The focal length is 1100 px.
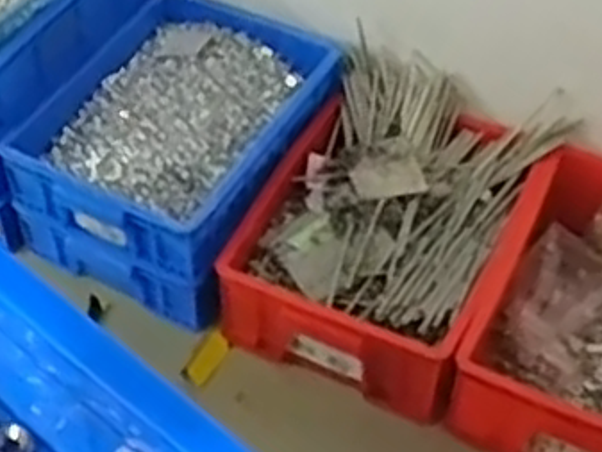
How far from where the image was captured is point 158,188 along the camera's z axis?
144.3 centimetres

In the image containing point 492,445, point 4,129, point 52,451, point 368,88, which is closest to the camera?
point 52,451

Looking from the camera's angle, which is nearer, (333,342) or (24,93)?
(333,342)

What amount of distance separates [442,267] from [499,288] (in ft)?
0.419

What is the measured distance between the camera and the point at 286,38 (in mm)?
1662

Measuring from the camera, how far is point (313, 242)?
141.7cm

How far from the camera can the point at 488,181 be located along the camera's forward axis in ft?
5.033

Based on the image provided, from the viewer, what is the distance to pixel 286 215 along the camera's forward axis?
1.517 metres

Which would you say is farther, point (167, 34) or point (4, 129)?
point (167, 34)

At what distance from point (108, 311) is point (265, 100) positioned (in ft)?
1.273

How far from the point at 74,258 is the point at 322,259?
0.364m

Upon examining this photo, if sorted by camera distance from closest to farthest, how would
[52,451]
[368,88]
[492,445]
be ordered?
[52,451]
[492,445]
[368,88]

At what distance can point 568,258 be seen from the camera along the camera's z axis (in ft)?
5.079

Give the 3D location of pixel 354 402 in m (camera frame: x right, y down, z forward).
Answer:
(0.067, 0.224, 1.407)

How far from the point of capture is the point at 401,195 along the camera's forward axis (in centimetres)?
149.9

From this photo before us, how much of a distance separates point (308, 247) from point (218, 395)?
0.234 meters

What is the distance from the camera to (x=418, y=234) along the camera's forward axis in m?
1.436

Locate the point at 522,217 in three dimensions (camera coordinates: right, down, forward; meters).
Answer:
(0.288, -0.012, 1.480)

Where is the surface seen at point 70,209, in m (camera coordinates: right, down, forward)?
(-0.308, -0.022, 1.453)

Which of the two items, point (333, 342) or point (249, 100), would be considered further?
point (249, 100)

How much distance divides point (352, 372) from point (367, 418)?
6.1 cm

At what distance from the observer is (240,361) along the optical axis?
1458 mm

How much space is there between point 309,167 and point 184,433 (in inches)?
46.80
